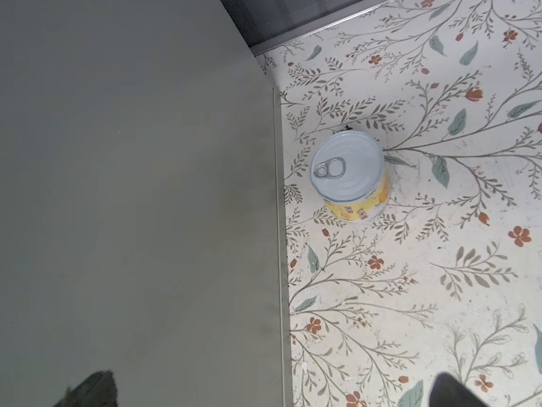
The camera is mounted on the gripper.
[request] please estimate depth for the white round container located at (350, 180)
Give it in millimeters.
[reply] From the lens, the white round container located at (350, 180) is about 314 millimeters away.
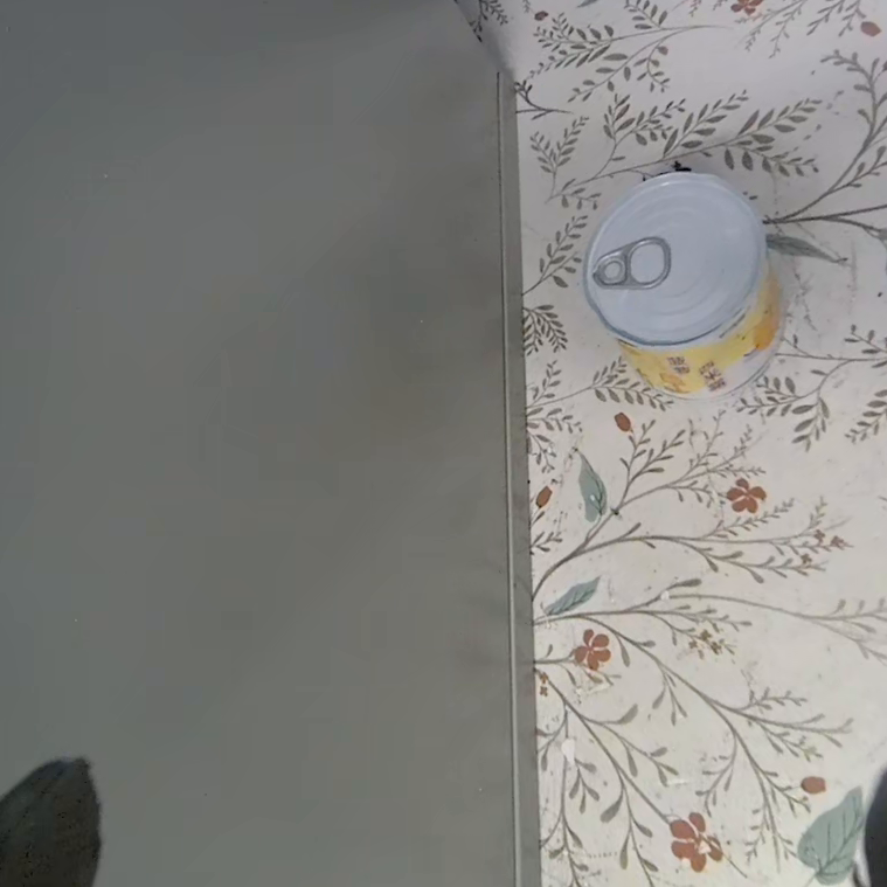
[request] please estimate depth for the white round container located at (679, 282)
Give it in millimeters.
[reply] From the lens, the white round container located at (679, 282) is about 317 millimeters away.
